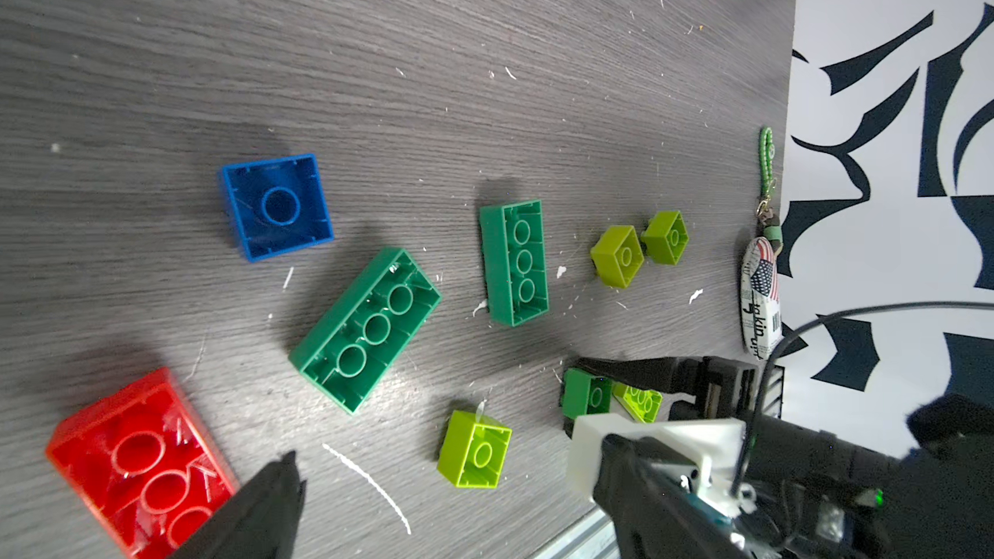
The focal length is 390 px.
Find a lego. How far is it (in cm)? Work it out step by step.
Location: (367, 331)
Edges: (320, 387), (417, 265)
Apparent size = sqrt((417 - 320)^2 + (387 - 265)^2) = 156 px
Physical size: about 6.3 cm
Distance from the camera = focal length * physical size / apparent size = 390 * 6.3 / 156 = 15.8 cm
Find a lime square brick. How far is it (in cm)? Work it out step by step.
Location: (474, 449)
Edges: (442, 444), (505, 461)
Apparent size = sqrt((505 - 442)^2 + (461 - 444)^2) = 65 px
Physical size: about 3.8 cm
Distance from the camera = focal length * physical size / apparent size = 390 * 3.8 / 65 = 22.8 cm
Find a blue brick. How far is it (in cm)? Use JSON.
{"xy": [277, 206], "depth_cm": 14.2}
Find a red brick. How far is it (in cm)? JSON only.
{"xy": [141, 473], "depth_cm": 12.2}
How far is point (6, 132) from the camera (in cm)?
11.3
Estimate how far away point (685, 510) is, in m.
0.069
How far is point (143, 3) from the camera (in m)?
0.129
